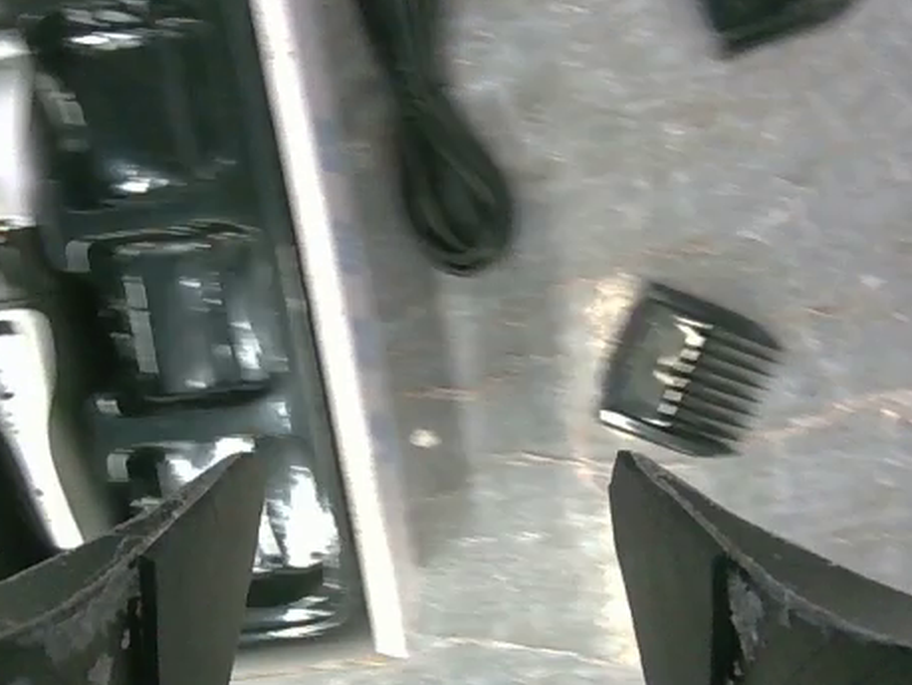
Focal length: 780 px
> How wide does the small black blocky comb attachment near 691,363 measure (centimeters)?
Approx. 5.0 centimeters
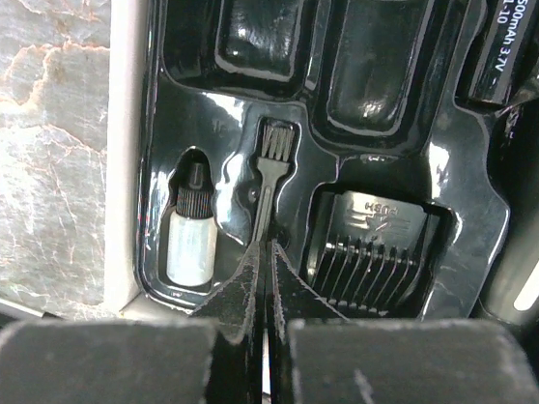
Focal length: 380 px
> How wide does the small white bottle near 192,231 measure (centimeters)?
Approx. 1.9 centimeters
